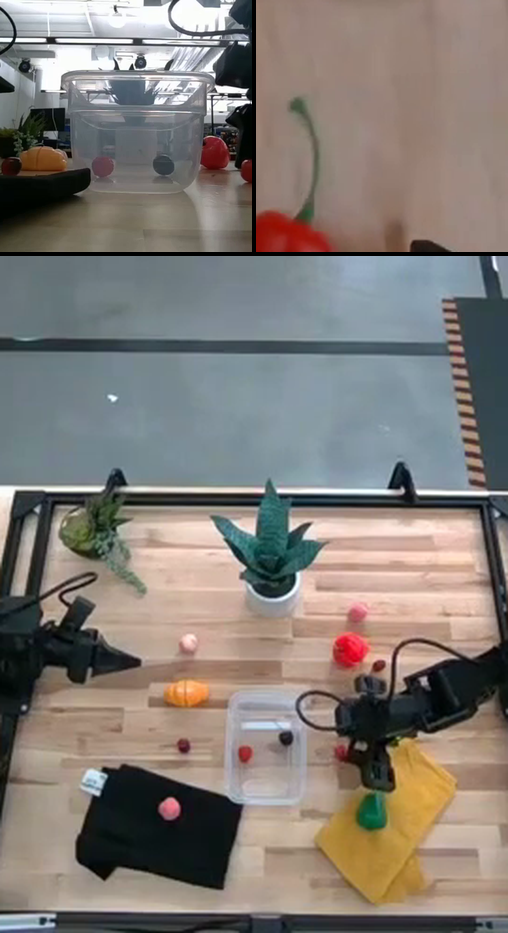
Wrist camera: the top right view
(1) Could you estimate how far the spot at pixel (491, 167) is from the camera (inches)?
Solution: 5.2 inches
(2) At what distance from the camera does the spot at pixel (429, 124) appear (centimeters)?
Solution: 13.4 centimeters
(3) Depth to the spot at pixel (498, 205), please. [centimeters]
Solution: 12.8 centimeters
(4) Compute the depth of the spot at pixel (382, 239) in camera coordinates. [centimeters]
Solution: 12.4 centimeters
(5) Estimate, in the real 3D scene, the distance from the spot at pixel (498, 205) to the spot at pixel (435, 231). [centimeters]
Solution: 1.7 centimeters
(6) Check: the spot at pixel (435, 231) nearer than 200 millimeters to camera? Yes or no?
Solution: Yes
